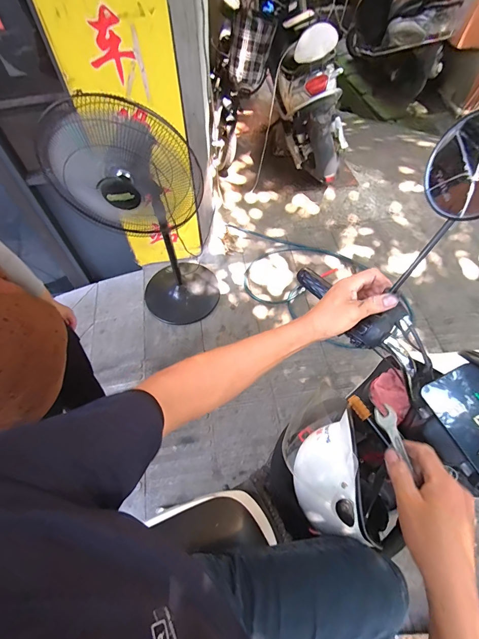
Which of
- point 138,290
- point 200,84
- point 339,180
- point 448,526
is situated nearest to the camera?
point 448,526

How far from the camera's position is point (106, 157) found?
972 millimetres

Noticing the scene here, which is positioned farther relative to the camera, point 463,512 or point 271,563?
point 271,563

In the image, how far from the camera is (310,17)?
1655 mm

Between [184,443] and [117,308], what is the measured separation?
0.80m

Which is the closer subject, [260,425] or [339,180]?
[260,425]

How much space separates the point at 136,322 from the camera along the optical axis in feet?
5.29

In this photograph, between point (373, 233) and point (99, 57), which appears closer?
point (99, 57)

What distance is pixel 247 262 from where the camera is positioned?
70.95 inches

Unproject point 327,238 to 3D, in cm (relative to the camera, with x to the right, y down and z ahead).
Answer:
(54.0, -49.6, 191.4)

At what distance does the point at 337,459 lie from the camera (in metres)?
0.61

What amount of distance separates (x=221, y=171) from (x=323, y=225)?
2.465 ft

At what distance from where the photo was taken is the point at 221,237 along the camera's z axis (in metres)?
1.86

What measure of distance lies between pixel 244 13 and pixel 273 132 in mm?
779

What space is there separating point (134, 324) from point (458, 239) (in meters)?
1.94

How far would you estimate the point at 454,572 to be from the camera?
0.918 feet

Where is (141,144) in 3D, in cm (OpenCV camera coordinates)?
(-32.1, -57.4, 101.7)

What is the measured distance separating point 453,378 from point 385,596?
0.35 m

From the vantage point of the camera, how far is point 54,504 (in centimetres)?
20.3

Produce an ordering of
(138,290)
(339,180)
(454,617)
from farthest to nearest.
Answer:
(339,180), (138,290), (454,617)

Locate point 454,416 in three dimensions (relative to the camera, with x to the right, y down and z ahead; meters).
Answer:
(0.329, 0.149, 0.475)

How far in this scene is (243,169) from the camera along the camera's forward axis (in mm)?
2079

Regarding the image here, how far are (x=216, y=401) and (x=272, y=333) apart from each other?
123mm
